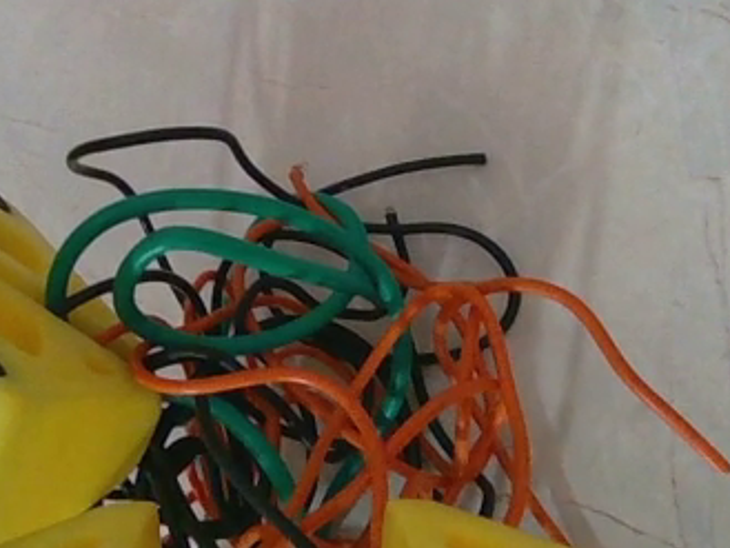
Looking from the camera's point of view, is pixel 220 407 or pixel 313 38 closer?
pixel 220 407

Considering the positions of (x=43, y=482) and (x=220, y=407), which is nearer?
(x=43, y=482)

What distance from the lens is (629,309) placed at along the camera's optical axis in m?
0.138

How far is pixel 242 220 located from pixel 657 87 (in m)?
0.076

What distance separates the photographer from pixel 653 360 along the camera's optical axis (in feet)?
0.446

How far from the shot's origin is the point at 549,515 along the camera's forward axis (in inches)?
5.48

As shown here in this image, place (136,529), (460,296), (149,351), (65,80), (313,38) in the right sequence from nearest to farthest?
(136,529) < (149,351) < (460,296) < (313,38) < (65,80)

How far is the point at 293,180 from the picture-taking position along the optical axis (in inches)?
5.94

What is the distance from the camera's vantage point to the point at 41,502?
0.099 meters

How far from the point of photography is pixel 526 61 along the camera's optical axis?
0.493 ft

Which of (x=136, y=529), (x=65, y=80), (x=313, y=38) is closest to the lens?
(x=136, y=529)

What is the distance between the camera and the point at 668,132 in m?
0.139

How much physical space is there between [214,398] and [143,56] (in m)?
0.095

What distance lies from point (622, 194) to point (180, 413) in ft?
0.249

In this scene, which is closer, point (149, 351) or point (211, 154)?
point (149, 351)

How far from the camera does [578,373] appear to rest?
0.140 metres

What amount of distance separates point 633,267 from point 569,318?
0.012 m

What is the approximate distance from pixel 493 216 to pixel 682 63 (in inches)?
1.46

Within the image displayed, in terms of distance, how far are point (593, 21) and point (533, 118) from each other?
1.8cm

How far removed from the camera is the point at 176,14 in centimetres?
18.5

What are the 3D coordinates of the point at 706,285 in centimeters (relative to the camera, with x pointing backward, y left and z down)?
(-13.4, -4.9, 0.1)

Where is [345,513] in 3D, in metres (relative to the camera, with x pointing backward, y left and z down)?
(-0.136, 0.003, 0.036)

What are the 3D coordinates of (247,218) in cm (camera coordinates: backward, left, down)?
(-16.7, 2.3, -1.1)
